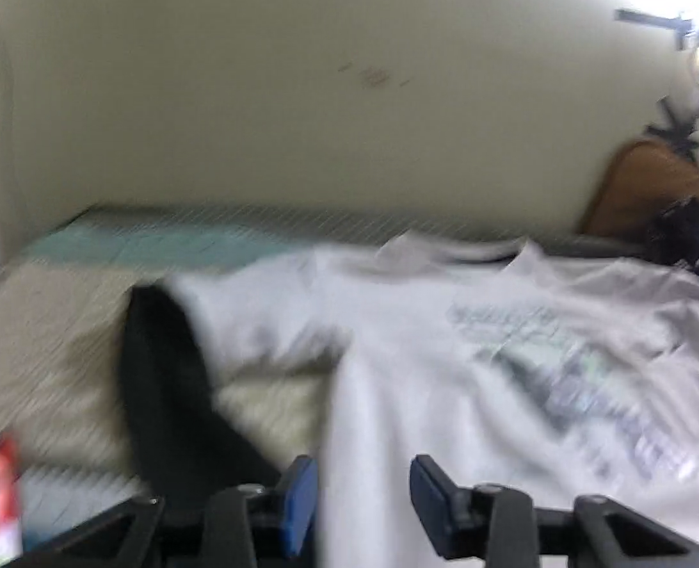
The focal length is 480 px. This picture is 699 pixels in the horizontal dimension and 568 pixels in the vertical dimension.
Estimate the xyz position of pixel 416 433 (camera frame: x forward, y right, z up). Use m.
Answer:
(0.329, 0.048, -0.106)

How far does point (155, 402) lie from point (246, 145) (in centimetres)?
41.7

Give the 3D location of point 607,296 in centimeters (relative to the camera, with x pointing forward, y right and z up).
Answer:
(58.1, 34.7, -0.8)

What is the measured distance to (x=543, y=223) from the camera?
0.71m

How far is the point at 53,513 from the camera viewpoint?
0.24m

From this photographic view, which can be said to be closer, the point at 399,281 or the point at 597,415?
the point at 597,415

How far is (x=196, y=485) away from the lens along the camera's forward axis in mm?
265

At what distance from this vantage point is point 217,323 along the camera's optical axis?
0.39 meters

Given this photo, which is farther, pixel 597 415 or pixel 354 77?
pixel 354 77

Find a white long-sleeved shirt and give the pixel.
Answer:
(487, 378)

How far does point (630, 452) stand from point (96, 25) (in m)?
0.79

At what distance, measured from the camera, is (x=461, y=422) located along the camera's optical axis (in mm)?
345

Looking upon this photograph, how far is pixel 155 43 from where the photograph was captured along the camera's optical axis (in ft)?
1.80

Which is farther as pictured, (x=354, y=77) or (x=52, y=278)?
(x=354, y=77)

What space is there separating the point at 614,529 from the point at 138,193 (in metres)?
0.70

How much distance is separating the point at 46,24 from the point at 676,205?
958 mm

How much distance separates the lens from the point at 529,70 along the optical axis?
0.59m

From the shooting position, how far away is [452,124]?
2.075 ft
